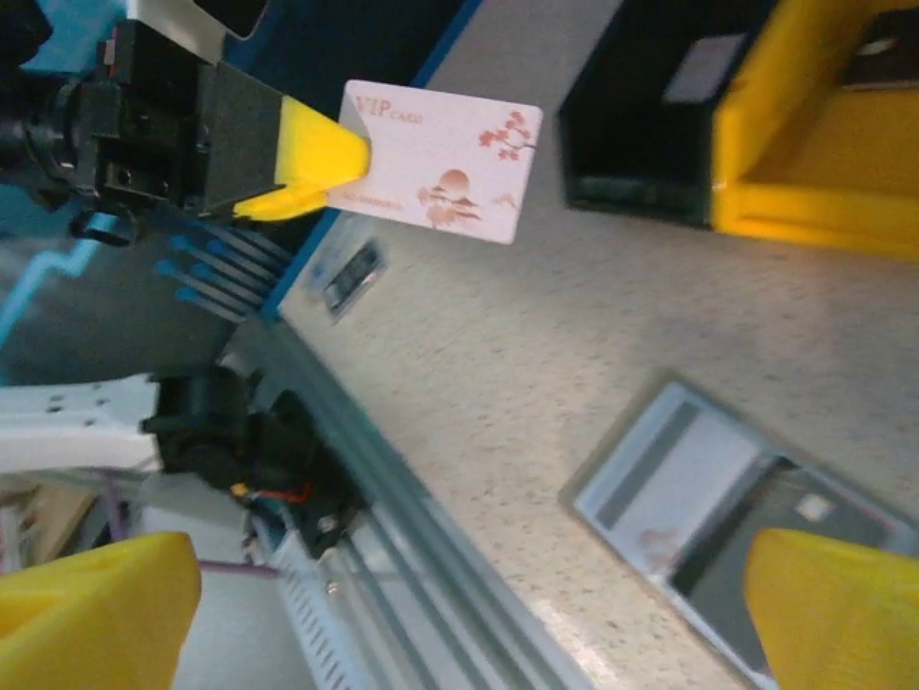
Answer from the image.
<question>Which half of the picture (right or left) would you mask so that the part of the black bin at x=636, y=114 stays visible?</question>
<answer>Left</answer>
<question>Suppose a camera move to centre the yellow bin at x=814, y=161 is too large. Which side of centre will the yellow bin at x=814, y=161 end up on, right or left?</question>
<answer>Left</answer>
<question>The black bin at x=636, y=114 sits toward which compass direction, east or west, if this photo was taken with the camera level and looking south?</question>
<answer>West</answer>
